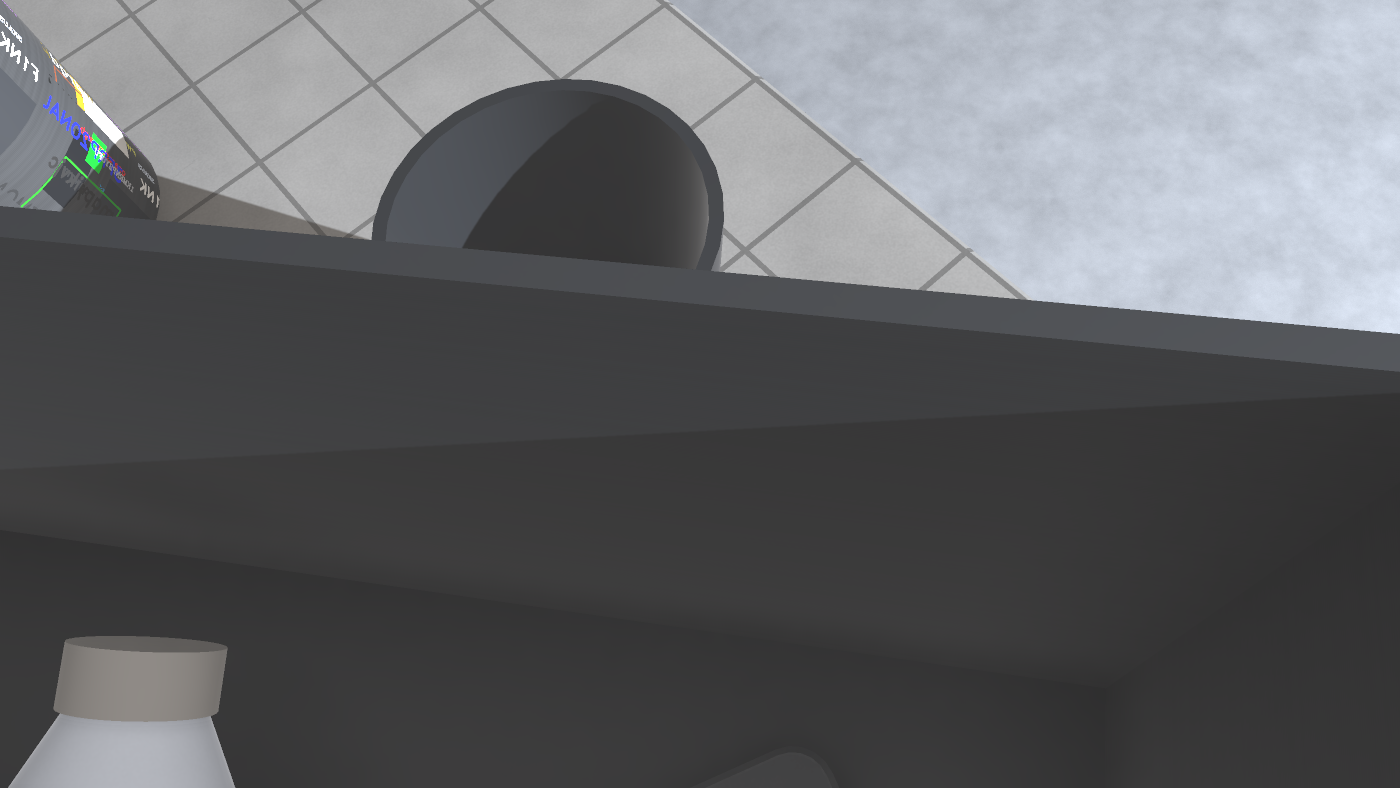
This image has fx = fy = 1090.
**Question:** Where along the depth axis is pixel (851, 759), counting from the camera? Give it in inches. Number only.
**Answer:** 9.9

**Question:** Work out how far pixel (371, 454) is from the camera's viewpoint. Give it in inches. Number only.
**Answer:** 7.1

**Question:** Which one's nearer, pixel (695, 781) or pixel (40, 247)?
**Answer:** pixel (40, 247)

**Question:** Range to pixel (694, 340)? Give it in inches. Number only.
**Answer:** 4.8

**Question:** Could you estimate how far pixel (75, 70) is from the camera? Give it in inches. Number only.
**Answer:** 14.5

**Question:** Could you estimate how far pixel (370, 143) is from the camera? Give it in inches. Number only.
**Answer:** 13.5

